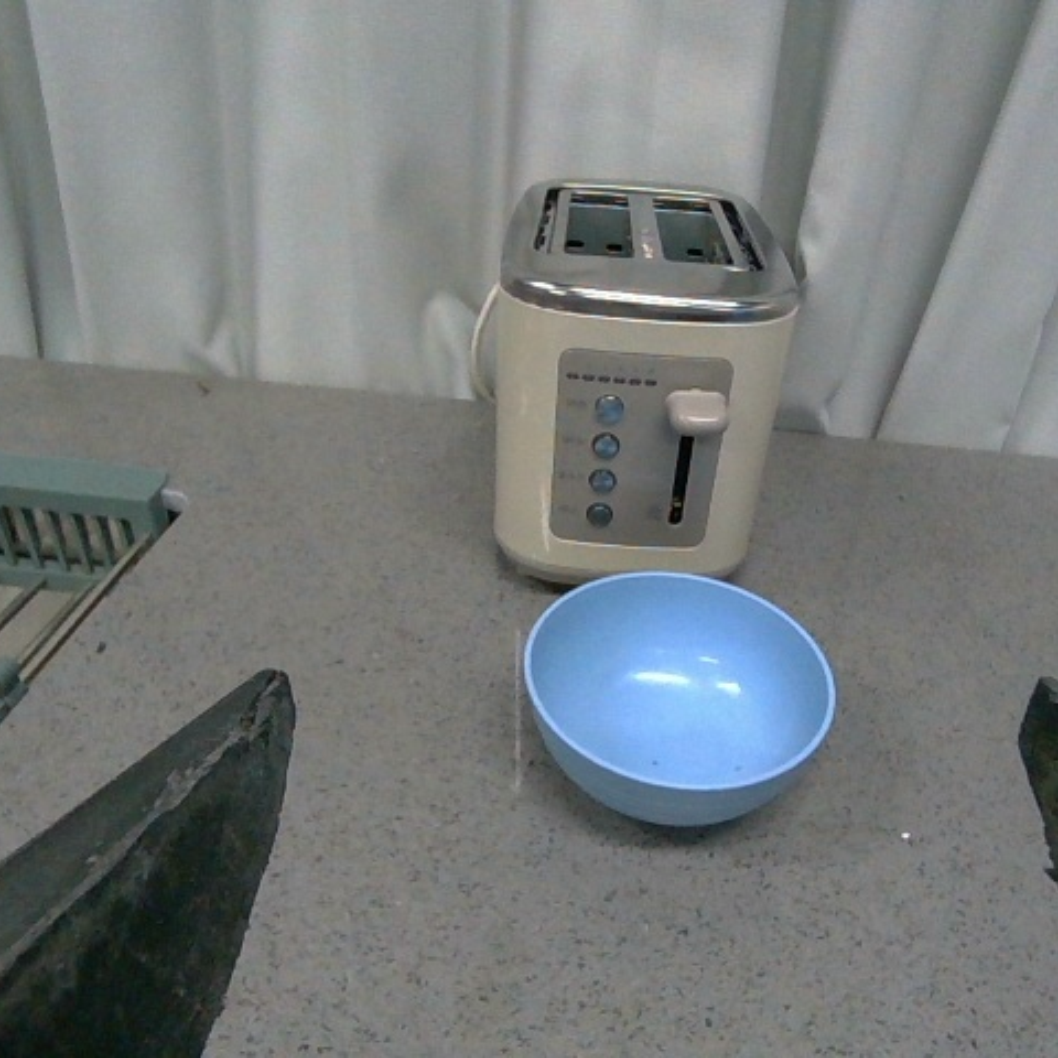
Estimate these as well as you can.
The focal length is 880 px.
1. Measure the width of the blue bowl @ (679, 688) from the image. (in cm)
About 12.9 cm
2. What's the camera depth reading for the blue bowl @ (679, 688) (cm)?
About 43.9 cm
